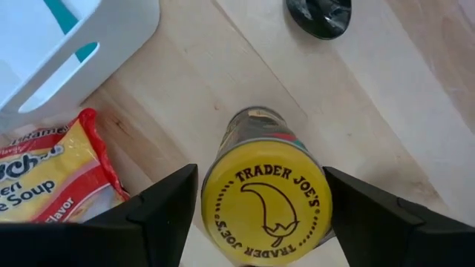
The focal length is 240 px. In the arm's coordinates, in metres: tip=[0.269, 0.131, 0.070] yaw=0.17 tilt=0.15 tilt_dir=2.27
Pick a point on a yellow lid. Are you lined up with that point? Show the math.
Yellow lid: pixel (266, 199)
Where the gripper would land: (260, 174)
Error right in the picture ≈ 0.001 m
Error up in the picture ≈ 0.002 m
Picture right, in the arm's axes = (cos(yaw), sin(yaw)) = (cos(0.17), sin(0.17)) = (0.986, 0.169)
Picture up, in the arm's axes = (-sin(yaw), cos(yaw)) = (-0.169, 0.986)
Move = error right × picture right + error up × picture up = 0.001 × (0.986, 0.169) + 0.002 × (-0.169, 0.986) = (0.001, 0.002) m
New position = tip + move = (0.269, 0.131) + (0.001, 0.002) = (0.270, 0.133) m
Length of the move = √(0.001² + 0.002²) = 0.002 m
Lined up (within 0.02 m)? 0.002 < 0.02, so yes
